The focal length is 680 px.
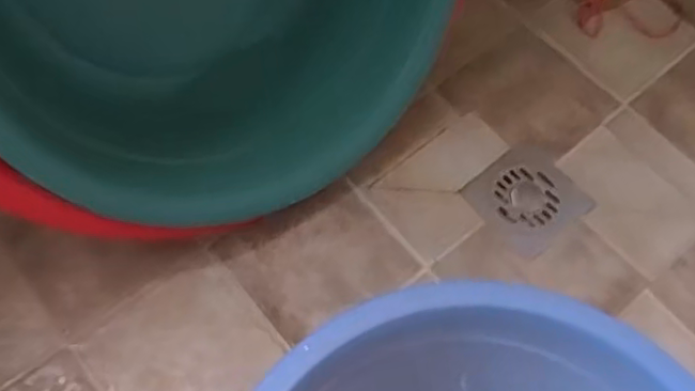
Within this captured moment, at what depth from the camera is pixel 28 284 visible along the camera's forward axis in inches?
24.77

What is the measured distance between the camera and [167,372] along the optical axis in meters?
0.61

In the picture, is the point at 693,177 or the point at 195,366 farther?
the point at 693,177

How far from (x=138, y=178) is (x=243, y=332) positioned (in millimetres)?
171

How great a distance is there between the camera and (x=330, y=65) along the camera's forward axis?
0.67m

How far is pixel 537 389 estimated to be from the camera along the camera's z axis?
587mm

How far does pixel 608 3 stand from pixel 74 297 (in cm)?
66.4

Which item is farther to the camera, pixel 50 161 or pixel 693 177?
pixel 693 177

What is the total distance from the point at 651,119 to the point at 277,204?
430mm

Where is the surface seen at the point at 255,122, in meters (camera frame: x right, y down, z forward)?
(-0.086, -0.068, 0.633)

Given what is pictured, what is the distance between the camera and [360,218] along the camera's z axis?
66.8cm

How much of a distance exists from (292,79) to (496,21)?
0.896 ft

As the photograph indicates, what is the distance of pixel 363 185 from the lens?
2.242 ft

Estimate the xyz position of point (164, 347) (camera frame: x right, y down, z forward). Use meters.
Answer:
(-0.166, 0.138, 0.620)

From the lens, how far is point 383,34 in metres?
0.67

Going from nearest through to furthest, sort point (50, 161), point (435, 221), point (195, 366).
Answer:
point (50, 161)
point (195, 366)
point (435, 221)

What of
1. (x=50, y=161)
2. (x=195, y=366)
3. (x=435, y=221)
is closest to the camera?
(x=50, y=161)

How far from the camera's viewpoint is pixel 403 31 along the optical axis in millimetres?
663

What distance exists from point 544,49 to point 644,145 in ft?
0.51

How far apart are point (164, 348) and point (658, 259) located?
18.80 inches

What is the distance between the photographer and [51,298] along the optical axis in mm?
624

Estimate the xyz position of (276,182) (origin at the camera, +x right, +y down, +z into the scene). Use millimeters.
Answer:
(-65, -12, 628)

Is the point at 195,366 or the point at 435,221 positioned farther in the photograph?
the point at 435,221
